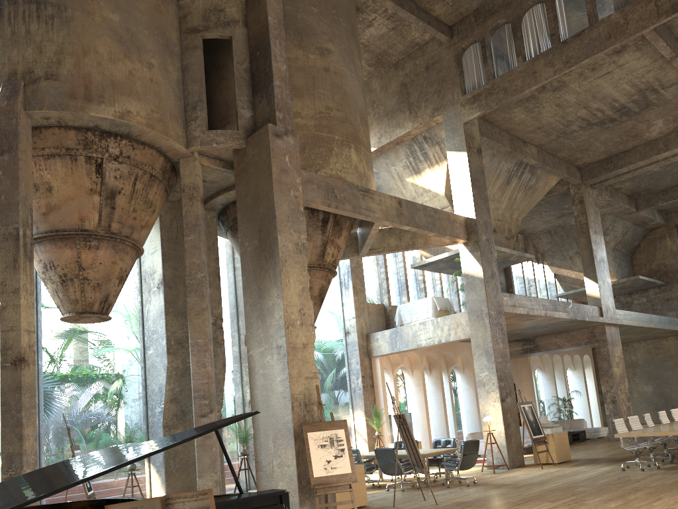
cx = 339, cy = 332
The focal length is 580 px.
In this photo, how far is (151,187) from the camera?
10024mm

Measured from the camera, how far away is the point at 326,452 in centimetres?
861

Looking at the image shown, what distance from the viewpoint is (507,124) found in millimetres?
16545

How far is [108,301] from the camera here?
32.7 ft

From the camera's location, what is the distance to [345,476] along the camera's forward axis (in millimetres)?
8535

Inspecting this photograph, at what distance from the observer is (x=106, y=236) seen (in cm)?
957

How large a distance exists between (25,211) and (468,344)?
52.1 feet

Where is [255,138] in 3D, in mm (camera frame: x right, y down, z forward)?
(-1422, -3309, 9880)

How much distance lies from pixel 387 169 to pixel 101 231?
10.5 m

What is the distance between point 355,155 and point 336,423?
636 cm

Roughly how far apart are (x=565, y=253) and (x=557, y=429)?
73.8 feet

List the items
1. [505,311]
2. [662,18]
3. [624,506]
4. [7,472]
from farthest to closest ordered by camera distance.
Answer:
1. [505,311]
2. [662,18]
3. [624,506]
4. [7,472]

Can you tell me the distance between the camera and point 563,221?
24.3m

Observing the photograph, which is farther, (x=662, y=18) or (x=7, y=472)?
(x=662, y=18)

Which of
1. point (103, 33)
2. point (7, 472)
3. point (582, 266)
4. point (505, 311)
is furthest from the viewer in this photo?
point (582, 266)

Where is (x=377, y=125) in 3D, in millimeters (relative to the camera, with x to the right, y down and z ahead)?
(1152, -6169, 17303)

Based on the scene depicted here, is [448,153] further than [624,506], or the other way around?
[448,153]

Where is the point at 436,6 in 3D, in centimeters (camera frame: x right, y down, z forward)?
(246, -823, 1467)

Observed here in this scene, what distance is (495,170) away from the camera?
18108 millimetres

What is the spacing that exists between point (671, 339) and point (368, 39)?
64.1ft

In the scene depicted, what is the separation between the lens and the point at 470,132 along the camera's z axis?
15.2m

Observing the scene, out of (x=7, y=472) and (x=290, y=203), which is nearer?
(x=7, y=472)

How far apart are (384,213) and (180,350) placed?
17.1ft
